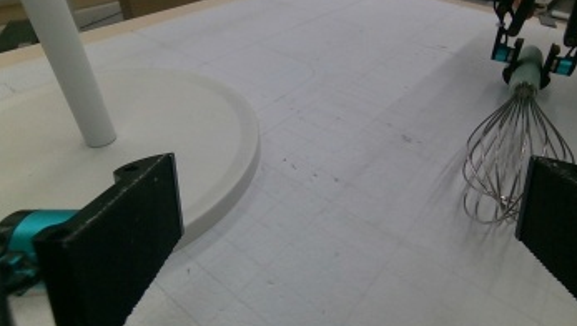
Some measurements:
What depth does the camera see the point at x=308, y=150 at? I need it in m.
It's 0.259 m away.

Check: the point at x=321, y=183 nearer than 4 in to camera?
no

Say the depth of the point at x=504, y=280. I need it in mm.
The camera is 180 mm from the point at x=504, y=280.

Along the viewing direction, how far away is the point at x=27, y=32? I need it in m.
Around 1.985 m.

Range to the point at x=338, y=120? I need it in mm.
Estimated at 288 mm.

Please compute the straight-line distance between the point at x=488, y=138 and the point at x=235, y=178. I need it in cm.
Close to 19.8 cm.

